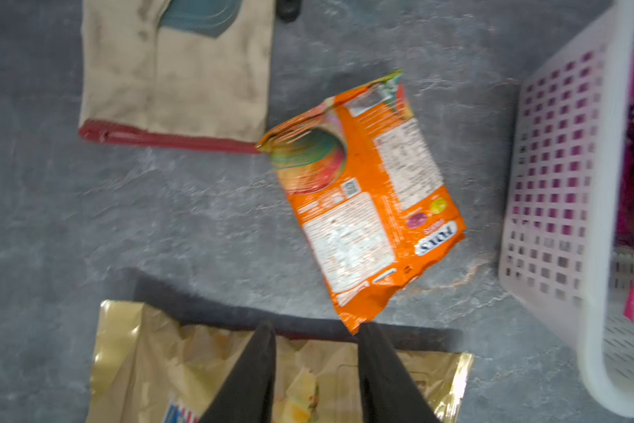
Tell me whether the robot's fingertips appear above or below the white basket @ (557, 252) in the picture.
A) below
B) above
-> A) below
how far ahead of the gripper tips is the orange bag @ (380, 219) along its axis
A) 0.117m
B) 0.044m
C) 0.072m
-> A) 0.117m
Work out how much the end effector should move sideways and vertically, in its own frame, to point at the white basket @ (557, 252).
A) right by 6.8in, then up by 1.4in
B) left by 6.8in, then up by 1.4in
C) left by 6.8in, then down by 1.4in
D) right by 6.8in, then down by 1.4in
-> D) right by 6.8in, then down by 1.4in
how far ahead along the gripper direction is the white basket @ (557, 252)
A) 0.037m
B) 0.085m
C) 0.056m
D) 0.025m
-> B) 0.085m
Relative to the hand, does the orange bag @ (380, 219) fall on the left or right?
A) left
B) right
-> B) right
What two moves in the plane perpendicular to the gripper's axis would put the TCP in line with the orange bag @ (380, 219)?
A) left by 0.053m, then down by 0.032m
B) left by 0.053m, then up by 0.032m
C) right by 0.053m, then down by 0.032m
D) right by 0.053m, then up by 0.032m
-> C) right by 0.053m, then down by 0.032m
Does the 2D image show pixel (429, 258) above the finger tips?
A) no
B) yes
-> B) yes
